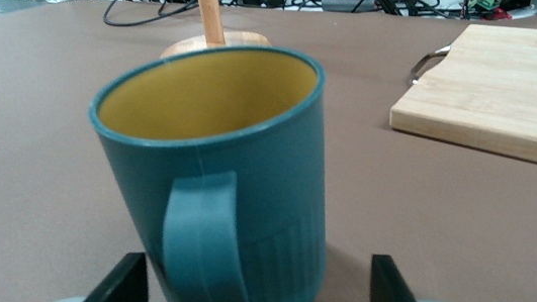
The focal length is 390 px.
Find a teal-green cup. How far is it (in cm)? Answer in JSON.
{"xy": [220, 210], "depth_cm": 10.0}
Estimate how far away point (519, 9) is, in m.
0.57
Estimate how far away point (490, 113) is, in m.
0.26
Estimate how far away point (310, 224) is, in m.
0.15
